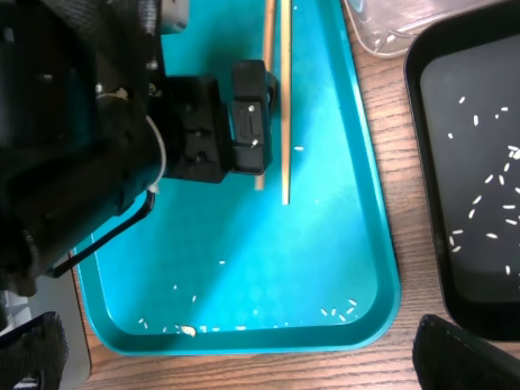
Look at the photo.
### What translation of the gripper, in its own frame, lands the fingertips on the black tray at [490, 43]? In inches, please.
right: 6.2, up: 2.6, forward: 7.0

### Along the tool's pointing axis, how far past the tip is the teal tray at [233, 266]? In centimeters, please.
19.0

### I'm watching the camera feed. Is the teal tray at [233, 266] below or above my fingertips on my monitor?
above

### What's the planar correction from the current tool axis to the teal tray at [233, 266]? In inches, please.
left: 0.2, down: 4.4

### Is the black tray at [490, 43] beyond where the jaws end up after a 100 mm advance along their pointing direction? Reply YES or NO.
YES

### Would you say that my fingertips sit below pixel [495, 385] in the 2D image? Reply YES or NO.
NO

